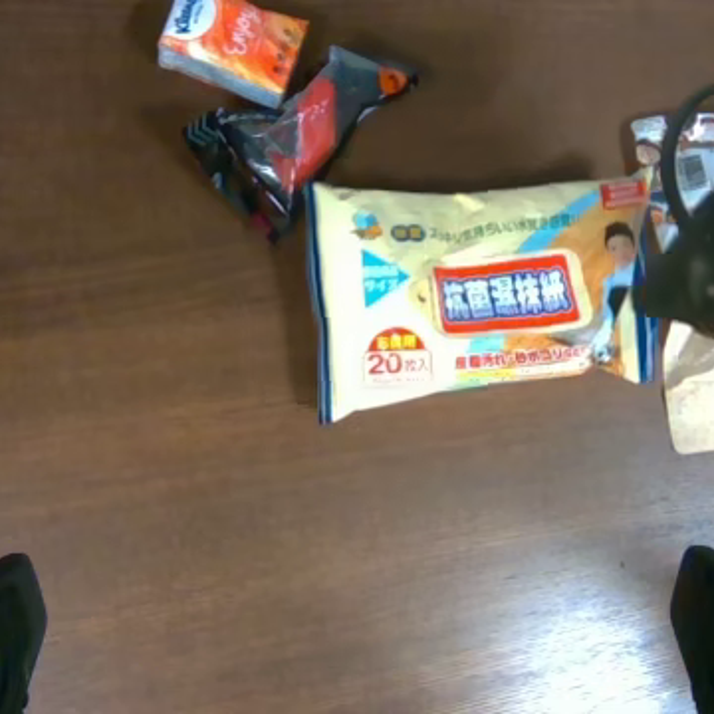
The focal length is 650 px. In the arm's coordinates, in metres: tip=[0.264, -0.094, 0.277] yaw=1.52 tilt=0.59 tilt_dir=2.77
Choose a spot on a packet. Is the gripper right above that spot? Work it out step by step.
Packet: at (231, 42)
Where the gripper would land: (259, 463)
Error right in the picture ≈ -0.024 m
Error up in the picture ≈ 0.233 m
Picture right, in the arm's axes = (cos(yaw), sin(yaw)) = (cos(1.52), sin(1.52)) = (0.051, 0.999)
Picture up, in the arm's axes = (-sin(yaw), cos(yaw)) = (-0.999, 0.051)
Move = error right × picture right + error up × picture up = -0.024 × (0.051, 0.999) + 0.233 × (-0.999, 0.051) = (-0.234, -0.012) m
New position = tip + move = (0.264, -0.094) + (-0.234, -0.012) = (0.030, -0.106) m
Distance to move = √((-0.234)² + (-0.012)²) = 0.234 m
Lined up (within 0.02 m)? 0.234 ≥ 0.02, so no
